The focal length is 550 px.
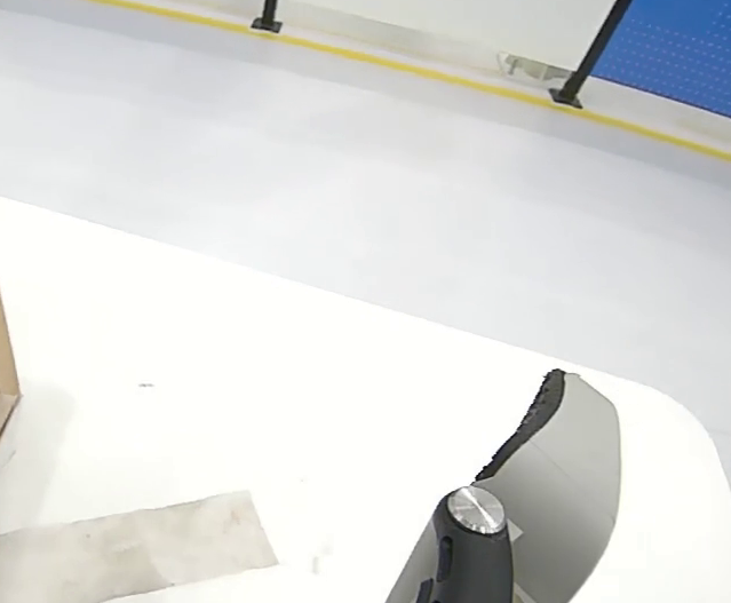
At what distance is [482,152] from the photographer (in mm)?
2265

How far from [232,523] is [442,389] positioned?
198 millimetres

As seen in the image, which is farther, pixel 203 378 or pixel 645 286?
pixel 645 286

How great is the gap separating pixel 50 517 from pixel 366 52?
2713 millimetres

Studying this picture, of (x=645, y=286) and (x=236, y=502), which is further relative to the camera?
(x=645, y=286)

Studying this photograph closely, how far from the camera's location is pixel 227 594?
0.282m

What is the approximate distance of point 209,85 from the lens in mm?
2074

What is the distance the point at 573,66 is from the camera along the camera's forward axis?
2.733m

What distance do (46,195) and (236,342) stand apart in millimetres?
1289

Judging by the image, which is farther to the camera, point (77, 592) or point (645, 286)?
point (645, 286)

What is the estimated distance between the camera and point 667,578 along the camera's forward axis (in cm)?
39.0

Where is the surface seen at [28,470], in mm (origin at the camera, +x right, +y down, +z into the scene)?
(-203, 102, 288)

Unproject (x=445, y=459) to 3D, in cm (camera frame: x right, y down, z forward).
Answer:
(5.2, 11.1, 39.7)

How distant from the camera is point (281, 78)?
2.276m

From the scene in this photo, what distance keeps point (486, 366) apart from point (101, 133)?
5.344 feet

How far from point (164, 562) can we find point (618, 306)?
174.5 centimetres

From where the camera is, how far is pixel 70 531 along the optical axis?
0.896 feet

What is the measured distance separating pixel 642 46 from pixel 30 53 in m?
2.529

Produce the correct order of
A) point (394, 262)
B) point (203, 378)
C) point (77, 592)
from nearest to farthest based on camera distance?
point (77, 592)
point (203, 378)
point (394, 262)

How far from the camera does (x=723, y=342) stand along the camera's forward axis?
184.1cm

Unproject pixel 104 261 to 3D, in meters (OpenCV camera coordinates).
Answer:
(-0.217, -0.034, 0.423)

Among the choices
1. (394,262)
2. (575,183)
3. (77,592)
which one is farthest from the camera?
(575,183)

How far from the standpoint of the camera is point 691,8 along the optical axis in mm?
2575
